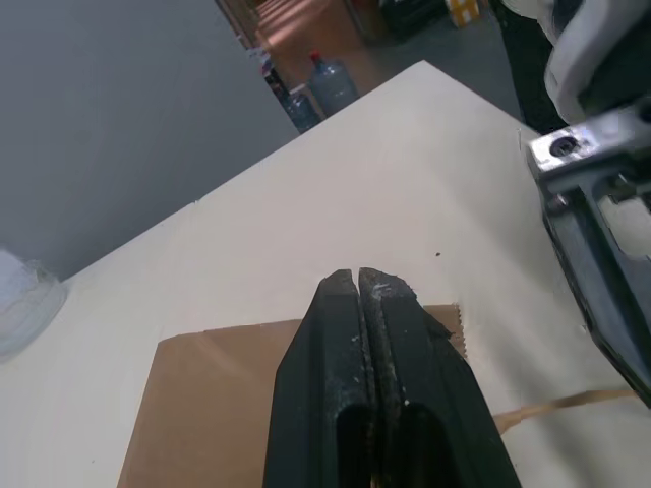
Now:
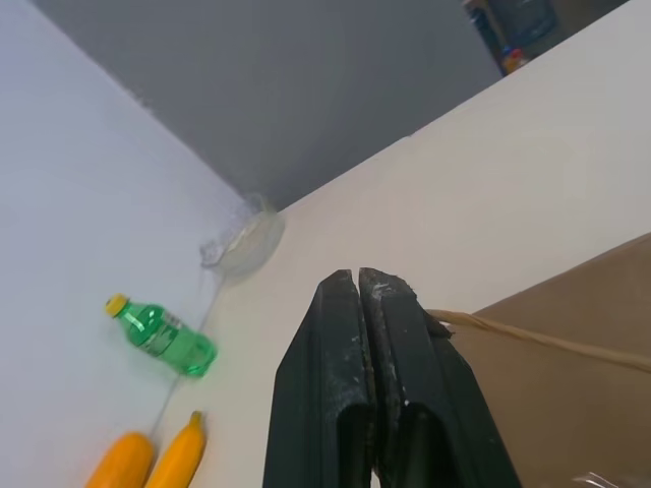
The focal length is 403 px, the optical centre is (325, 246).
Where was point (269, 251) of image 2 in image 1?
[43, 323]
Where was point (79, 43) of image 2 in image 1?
out of view
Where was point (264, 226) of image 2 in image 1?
[39, 295]
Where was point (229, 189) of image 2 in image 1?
[8, 255]
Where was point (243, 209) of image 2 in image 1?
[22, 277]
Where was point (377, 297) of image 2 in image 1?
on the gripper
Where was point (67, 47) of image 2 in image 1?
out of view
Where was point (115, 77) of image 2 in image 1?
out of view
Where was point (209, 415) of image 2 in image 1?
out of view
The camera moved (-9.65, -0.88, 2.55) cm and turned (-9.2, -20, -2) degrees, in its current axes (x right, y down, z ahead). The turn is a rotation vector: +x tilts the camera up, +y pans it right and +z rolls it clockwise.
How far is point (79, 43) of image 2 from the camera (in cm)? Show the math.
Match in image 1: out of view, so can't triangulate
Depth by eye ≈ 68.4 cm
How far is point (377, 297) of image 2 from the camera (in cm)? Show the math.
Match in image 1: it moves with the camera, so can't triangulate
Depth by eye ≈ 7.7 cm
